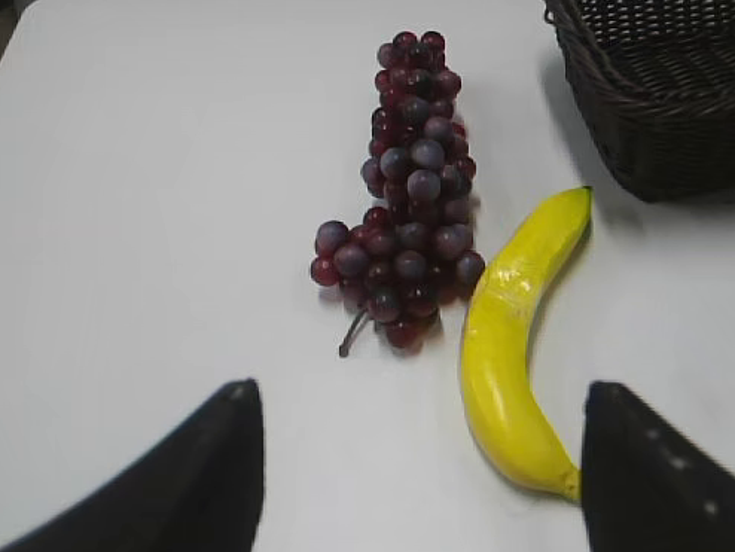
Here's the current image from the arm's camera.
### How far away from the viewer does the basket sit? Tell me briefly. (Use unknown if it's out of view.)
Close to 48.0 cm.

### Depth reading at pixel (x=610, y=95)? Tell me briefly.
The camera is 36.1 cm from pixel (x=610, y=95).

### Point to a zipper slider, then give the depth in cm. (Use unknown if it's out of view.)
unknown

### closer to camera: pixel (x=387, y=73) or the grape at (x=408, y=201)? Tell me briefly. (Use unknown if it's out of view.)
Should be the grape at (x=408, y=201).

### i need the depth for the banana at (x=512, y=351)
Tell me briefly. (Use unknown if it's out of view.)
About 33.9 cm from the camera.

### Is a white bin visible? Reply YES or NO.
NO

